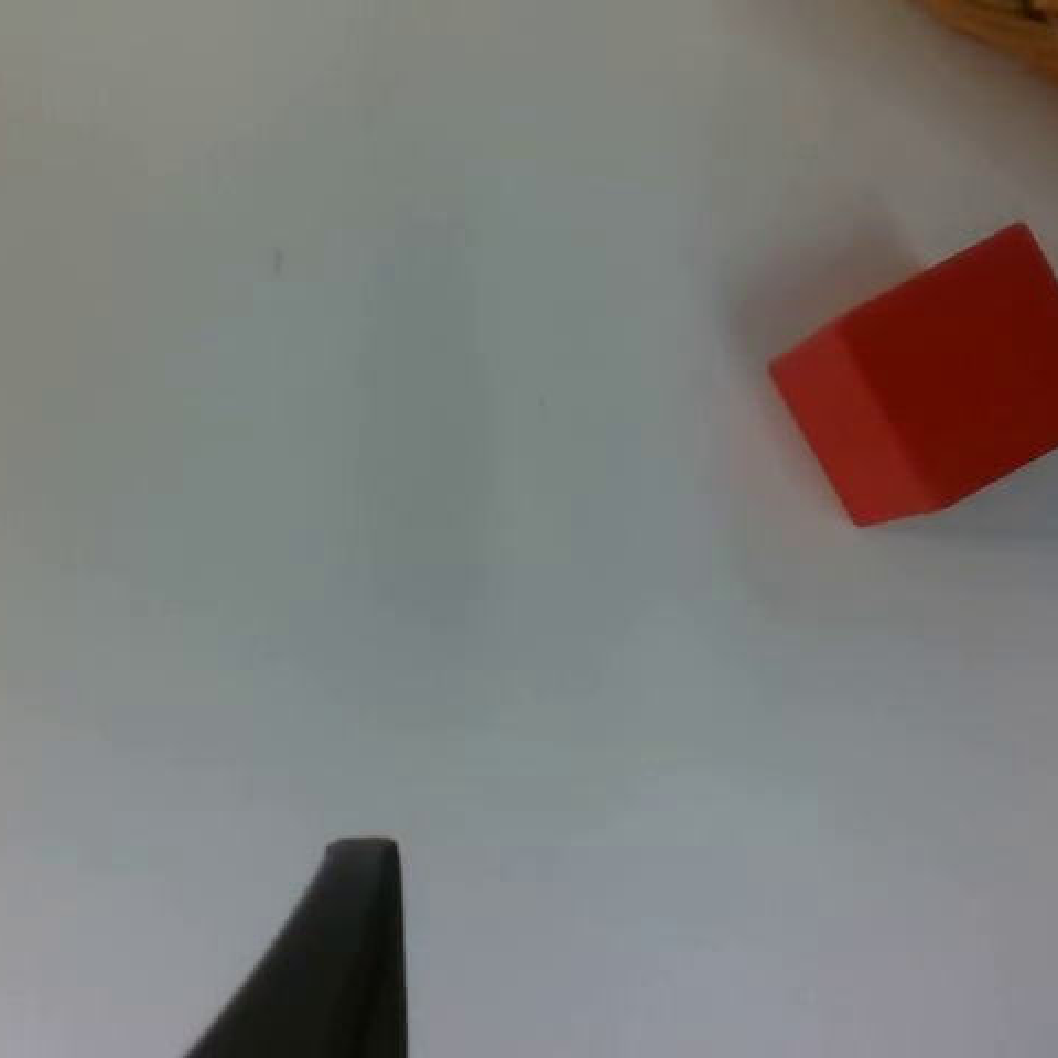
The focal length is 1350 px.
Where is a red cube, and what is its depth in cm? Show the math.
Position in the image: (942, 382)
Edge pixels: (892, 286), (997, 480)
Apparent size = √((997 - 892)² + (480 - 286)²) = 221 px
True size ≈ 4.8 cm
Distance from the camera = focal length · true size / apparent size = 1350 · 4.8 / 221 = 29.3 cm
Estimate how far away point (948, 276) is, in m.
0.300
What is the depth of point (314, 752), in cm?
33.0
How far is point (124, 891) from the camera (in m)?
0.325
